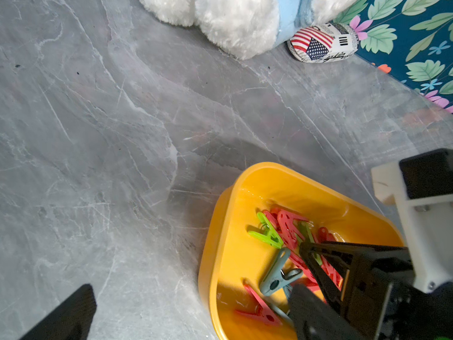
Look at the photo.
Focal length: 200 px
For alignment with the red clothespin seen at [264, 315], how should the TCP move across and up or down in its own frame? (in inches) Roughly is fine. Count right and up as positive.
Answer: 3, -5
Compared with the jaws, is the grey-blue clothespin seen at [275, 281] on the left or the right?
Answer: right
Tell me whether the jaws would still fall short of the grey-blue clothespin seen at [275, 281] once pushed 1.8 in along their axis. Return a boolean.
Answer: true
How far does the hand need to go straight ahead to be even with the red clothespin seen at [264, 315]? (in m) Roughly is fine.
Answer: 0.07
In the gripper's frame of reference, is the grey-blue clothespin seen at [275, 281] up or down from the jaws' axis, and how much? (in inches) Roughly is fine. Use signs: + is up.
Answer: -5
